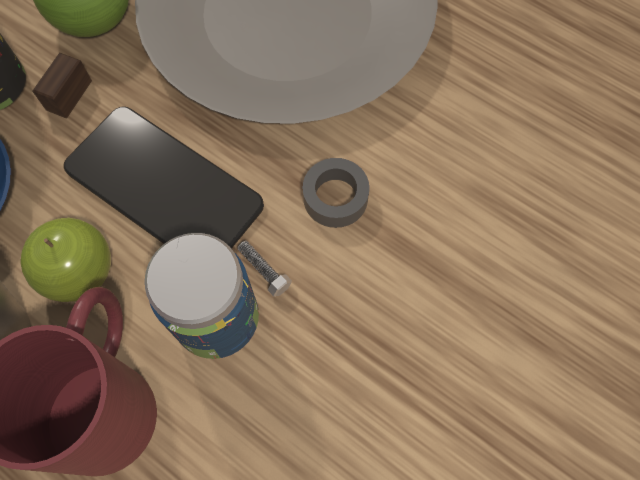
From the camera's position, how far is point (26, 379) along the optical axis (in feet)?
1.301

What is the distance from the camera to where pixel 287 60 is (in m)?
0.550

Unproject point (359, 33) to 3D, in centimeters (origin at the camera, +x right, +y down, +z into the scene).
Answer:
(3.4, -18.0, 56.0)

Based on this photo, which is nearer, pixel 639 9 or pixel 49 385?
pixel 49 385

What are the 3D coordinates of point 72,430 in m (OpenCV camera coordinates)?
(-0.168, 0.130, 0.437)

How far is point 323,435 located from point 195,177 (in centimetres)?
21.8

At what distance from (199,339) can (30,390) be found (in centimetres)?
11.4

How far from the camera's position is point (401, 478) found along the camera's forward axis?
42.8 cm

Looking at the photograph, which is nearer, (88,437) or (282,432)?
(88,437)

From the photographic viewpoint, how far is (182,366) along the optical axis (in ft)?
1.499

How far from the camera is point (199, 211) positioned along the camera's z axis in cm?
49.3

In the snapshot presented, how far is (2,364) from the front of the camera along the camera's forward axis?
1.195ft

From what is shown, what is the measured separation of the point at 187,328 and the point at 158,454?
0.111m

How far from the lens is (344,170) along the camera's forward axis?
49.4cm

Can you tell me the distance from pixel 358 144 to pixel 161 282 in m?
0.216

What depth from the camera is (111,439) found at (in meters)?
0.367
